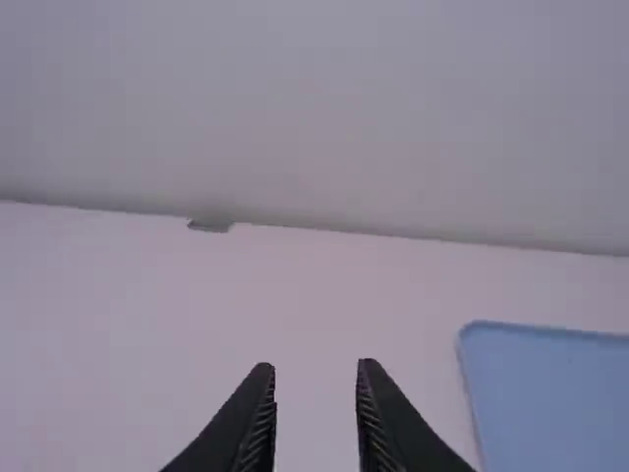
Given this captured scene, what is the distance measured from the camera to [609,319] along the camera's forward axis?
1.507 feet

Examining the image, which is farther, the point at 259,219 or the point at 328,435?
the point at 259,219

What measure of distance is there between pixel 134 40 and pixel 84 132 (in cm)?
17.4

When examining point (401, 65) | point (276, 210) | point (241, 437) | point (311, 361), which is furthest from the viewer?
point (276, 210)

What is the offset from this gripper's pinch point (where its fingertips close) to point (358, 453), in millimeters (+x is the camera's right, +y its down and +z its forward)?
(35, 146, 230)

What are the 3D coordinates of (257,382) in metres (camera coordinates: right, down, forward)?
(-0.012, 0.029, 0.079)

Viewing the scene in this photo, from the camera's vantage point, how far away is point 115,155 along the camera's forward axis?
0.605 metres

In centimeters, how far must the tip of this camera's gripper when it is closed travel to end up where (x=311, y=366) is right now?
31.5

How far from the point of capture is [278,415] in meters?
0.351

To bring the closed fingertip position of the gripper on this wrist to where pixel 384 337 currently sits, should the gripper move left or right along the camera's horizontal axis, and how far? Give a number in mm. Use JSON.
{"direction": "right", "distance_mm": 76}

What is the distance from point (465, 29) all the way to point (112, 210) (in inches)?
23.75

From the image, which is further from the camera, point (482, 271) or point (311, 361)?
point (482, 271)

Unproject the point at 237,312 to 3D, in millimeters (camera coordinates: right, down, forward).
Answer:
(-93, 84, 455)

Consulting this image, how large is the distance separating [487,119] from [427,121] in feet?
0.253

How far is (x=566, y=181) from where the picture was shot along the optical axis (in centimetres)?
52.9

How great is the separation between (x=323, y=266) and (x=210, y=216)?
23.2 cm

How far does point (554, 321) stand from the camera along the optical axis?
45.4cm

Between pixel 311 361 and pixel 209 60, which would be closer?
pixel 311 361

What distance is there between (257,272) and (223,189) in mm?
171

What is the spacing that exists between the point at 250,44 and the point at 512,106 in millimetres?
343

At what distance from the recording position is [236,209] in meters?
0.630

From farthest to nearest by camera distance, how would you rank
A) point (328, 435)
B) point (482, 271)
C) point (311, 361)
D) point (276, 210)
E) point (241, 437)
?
point (276, 210) > point (482, 271) > point (311, 361) > point (328, 435) > point (241, 437)

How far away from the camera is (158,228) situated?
1.950 ft

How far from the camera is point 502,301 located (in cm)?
48.1

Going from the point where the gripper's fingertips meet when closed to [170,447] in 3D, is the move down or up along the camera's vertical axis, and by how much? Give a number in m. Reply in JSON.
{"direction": "down", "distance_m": 0.141}

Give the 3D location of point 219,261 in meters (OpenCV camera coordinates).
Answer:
(-0.133, 0.028, 0.534)

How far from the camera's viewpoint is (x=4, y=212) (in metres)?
0.618
